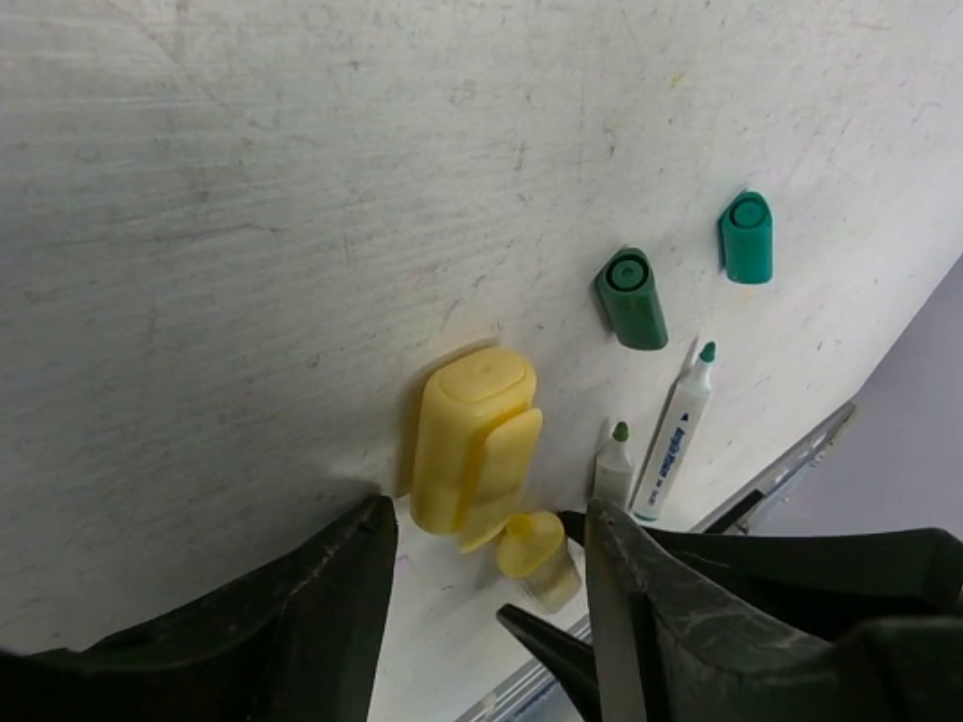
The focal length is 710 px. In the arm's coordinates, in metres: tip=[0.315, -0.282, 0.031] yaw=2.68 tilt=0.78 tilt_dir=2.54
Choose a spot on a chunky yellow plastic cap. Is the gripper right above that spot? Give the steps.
Chunky yellow plastic cap: at (471, 437)
Going straight down, the gripper lands at: (485, 513)
Error right in the picture ≈ 0.001 m
Error up in the picture ≈ 0.026 m
Picture right, in the arm's axes = (cos(yaw), sin(yaw)) = (cos(2.68), sin(2.68)) = (-0.895, 0.445)
Picture up, in the arm's axes = (-sin(yaw), cos(yaw)) = (-0.445, -0.895)
Move = error right × picture right + error up × picture up = 0.001 × (-0.895, 0.445) + 0.026 × (-0.445, -0.895) = (-0.012, -0.023) m
New position = tip + move = (0.315, -0.282) + (-0.012, -0.023) = (0.303, -0.305) m
Distance to move = √((-0.012)² + (-0.023)²) = 0.026 m
Lined up (within 0.02 m)? 0.026 ≥ 0.02, so no
